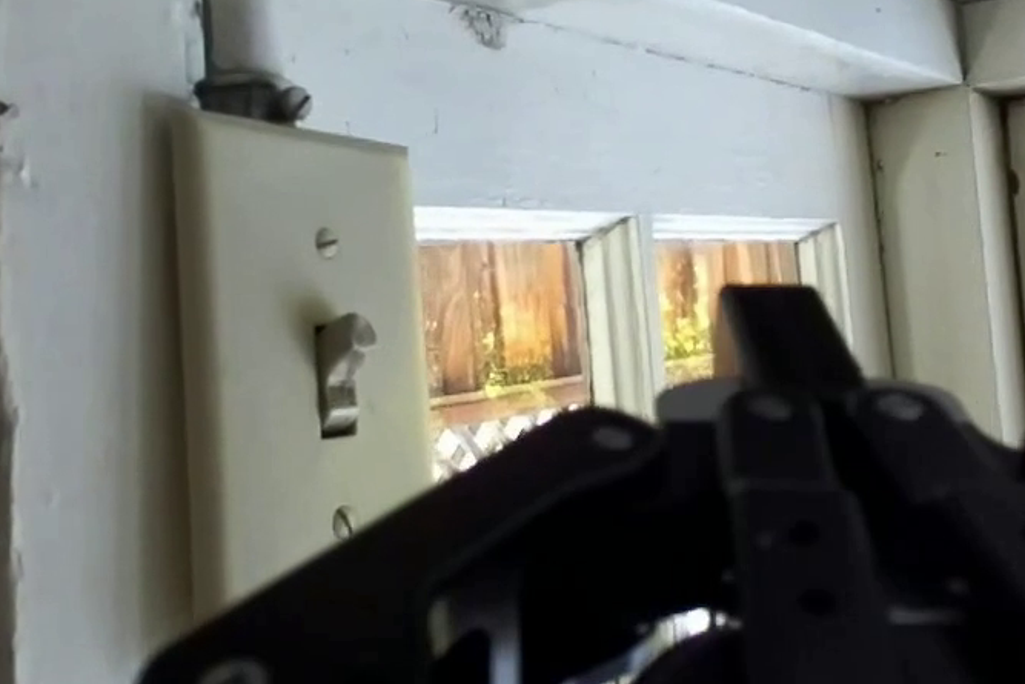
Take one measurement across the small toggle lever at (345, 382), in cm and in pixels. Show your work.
True span ≈ 2.7 cm
Edge pixels: (345, 314), (345, 435)
Span in the image = 435 - 314 = 121 px
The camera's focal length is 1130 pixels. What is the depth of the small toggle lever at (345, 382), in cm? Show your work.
Depth = focal length · true span / span in the image = 1130 · 2.7 / 121 = 25.2 cm
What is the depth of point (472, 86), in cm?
36.8
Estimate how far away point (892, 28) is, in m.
0.525
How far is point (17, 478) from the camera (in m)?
0.196
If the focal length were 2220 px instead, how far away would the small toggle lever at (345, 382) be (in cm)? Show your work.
Depth = focal length · true span / span in the image = 2220 · 2.7 / 121 = 49.5 cm
